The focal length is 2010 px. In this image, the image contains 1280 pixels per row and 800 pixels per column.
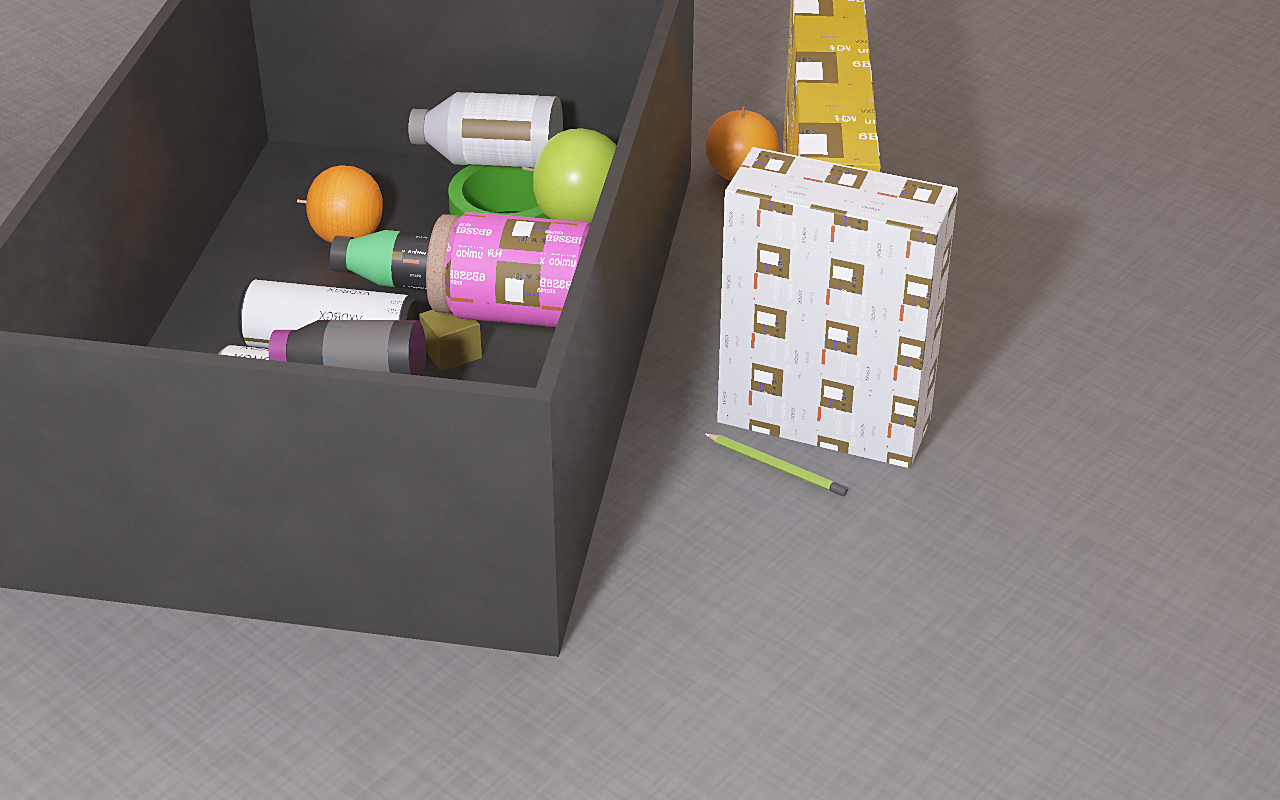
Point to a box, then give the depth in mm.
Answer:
(832, 304), 1421 mm

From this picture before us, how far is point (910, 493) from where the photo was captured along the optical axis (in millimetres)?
1466

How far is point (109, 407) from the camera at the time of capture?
126.4 cm

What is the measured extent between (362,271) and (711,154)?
0.33 m

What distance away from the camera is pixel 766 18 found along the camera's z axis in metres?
2.02

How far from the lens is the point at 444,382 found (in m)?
1.21

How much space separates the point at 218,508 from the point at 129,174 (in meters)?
0.35

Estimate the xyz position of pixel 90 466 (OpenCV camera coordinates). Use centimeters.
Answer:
(-35.6, 4.3, 130.0)

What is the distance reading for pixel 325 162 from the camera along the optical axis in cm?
180.8

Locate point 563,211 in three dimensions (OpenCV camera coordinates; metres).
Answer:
(-0.062, -0.152, 1.614)

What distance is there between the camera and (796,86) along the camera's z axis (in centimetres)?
154.5

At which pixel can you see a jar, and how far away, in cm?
(502,267), 150.6 cm

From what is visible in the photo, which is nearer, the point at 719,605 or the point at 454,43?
the point at 719,605

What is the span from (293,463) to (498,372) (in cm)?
32.8

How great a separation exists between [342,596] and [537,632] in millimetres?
133

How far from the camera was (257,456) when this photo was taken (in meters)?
1.27

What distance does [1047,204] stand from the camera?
69.35 inches

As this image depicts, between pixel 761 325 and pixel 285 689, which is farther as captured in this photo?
pixel 761 325

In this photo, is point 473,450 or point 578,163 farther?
point 578,163
